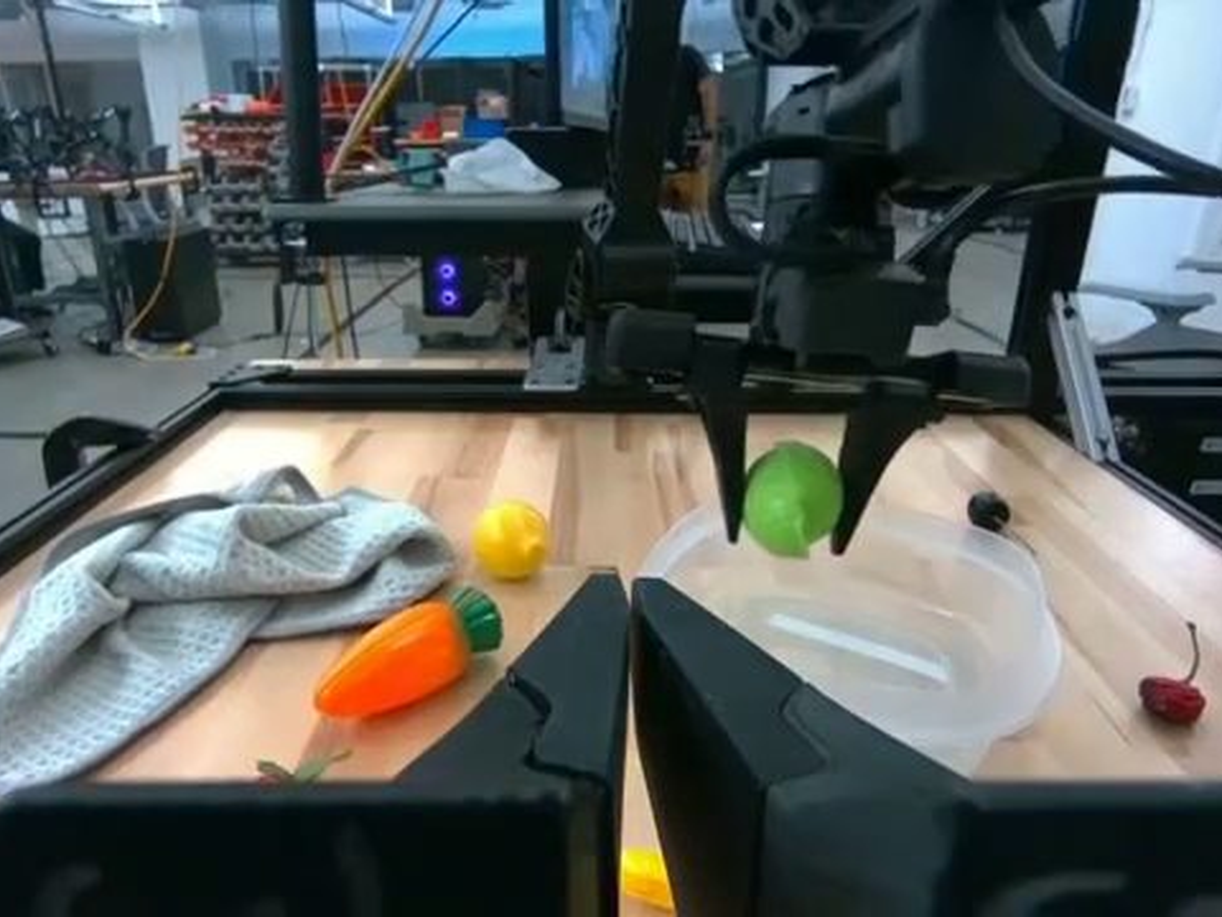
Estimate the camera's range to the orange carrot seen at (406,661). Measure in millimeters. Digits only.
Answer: 358
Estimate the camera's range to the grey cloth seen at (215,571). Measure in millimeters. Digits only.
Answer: 420
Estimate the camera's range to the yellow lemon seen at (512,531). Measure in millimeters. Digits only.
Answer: 457
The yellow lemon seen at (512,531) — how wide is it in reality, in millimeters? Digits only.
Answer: 41
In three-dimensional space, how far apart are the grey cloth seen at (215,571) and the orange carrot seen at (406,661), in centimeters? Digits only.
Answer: 12.9
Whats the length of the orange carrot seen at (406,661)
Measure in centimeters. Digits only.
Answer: 8.9
